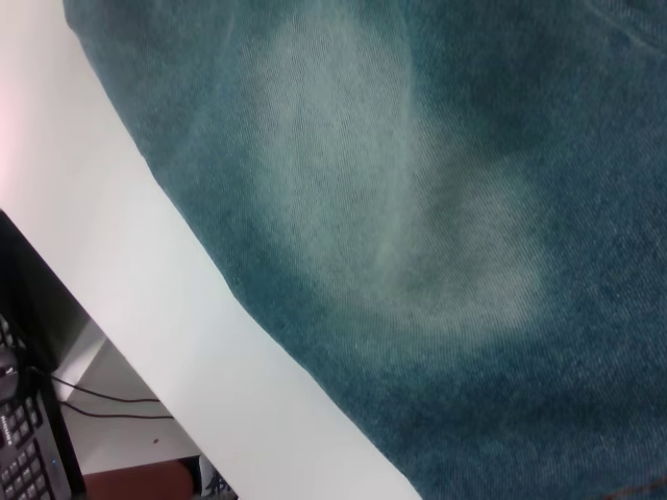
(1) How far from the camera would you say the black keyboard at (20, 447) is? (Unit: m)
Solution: approximately 0.709 m
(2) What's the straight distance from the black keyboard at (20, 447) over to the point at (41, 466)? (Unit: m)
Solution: approximately 0.038 m
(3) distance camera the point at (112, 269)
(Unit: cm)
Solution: approximately 35.8 cm
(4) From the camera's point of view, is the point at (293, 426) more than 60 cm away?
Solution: no
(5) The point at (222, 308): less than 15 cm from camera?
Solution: no
